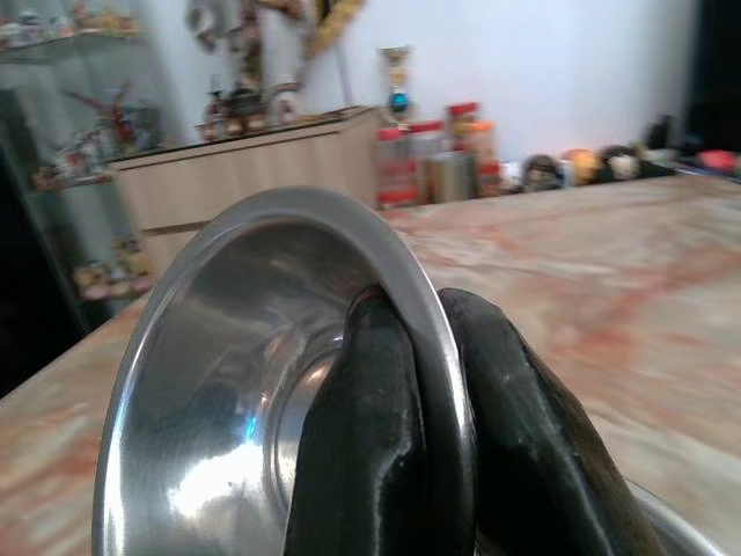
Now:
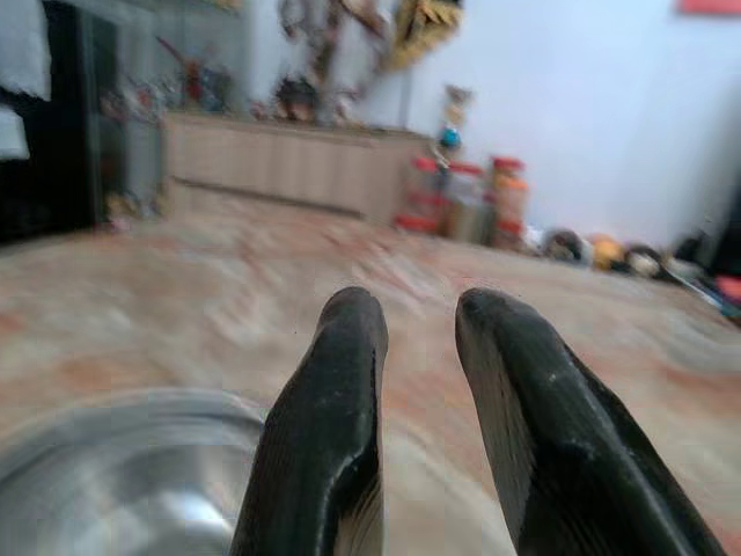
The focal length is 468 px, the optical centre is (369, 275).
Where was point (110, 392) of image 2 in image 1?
hidden
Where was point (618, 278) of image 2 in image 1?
[627, 184]
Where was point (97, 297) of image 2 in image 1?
hidden
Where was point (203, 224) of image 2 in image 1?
hidden
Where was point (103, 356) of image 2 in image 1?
hidden
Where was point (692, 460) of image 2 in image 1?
out of view
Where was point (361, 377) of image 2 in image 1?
on the gripper
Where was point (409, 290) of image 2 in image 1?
[459, 264]
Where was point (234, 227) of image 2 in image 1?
hidden
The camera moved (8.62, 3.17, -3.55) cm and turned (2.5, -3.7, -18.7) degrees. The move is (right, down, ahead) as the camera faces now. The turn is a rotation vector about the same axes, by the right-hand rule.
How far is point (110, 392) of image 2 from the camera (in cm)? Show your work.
Match in image 1: hidden, so can't triangulate
Estimated depth ≈ 31.7 cm
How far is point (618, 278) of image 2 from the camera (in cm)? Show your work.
Match in image 1: (627, 184)
Lens distortion: small
Without the rotation = (627, 184) rotated by (-2.5, 3.7, 18.7) degrees = (680, 297)
Parallax in x = 680 - 618 = 62 px
Pixels from centre = 680 - 369 = 311 px
Depth = (focal length × move right - pixels from centre × move ahead) / parallax = (468 × 8.62 - 311 × (-3.55)) / 62 = (4034.16 - (-1104.05)) / 62 = 5138.21 / 62 = 82.9 cm
